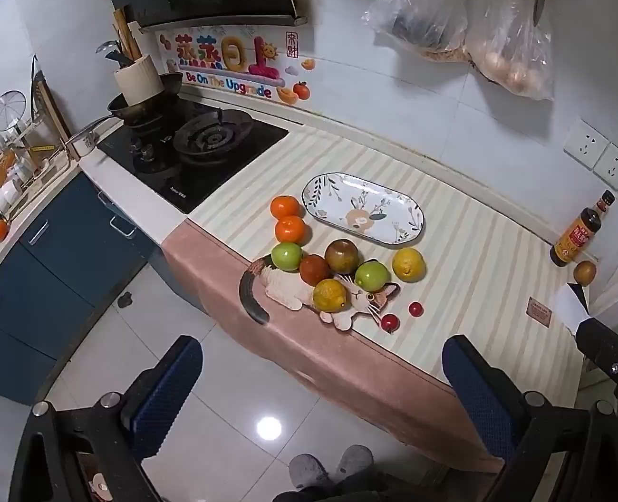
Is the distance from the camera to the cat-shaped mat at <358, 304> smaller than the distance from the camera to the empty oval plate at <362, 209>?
yes
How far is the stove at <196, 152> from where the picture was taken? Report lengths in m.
0.728 m
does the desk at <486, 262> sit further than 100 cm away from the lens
no
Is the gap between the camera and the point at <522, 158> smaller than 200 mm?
no
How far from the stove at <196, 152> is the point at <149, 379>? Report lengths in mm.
761 mm
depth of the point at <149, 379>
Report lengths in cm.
8.3 cm
